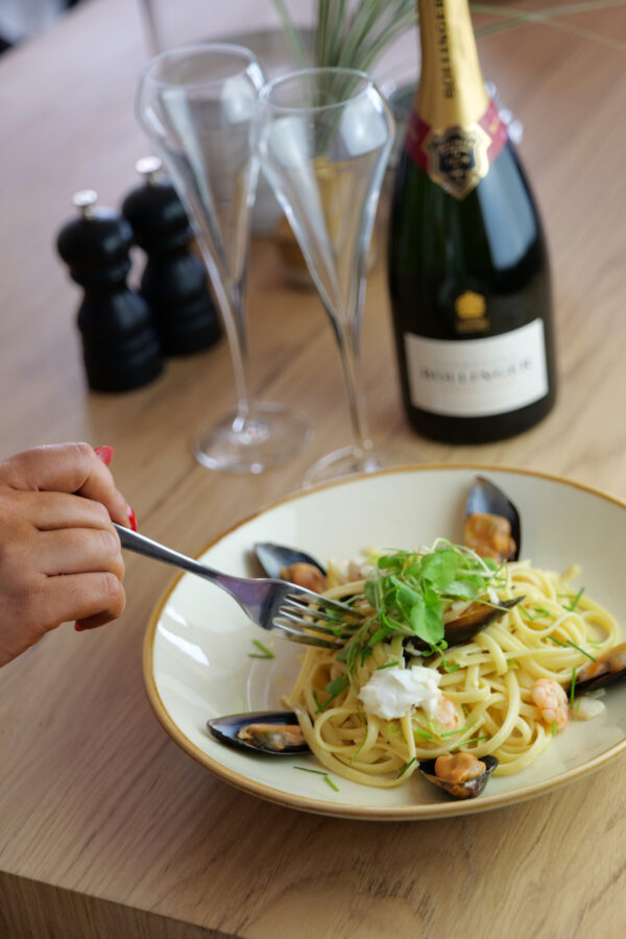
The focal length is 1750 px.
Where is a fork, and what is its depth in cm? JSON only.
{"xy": [260, 596], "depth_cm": 75.3}
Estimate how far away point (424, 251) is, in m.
0.938
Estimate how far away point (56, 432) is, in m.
1.039
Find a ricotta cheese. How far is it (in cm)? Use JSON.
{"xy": [401, 692], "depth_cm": 71.3}
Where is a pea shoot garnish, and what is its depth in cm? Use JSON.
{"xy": [420, 599], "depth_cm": 73.0}
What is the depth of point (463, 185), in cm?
91.9
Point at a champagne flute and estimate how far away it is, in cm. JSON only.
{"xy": [218, 212], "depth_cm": 91.2}
